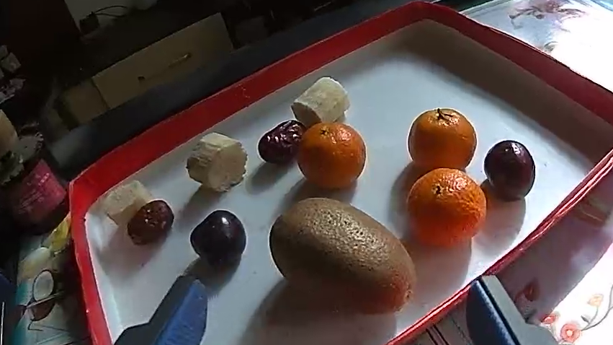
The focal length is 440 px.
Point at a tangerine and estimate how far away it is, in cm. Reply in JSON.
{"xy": [441, 139], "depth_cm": 21.5}
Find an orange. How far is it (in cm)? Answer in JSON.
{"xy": [445, 201], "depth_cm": 18.4}
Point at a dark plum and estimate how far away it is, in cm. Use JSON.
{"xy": [509, 165], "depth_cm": 20.1}
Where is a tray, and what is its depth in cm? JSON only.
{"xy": [417, 58], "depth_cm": 31.5}
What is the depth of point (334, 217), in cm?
17.2
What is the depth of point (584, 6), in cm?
34.1
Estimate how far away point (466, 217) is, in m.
0.18
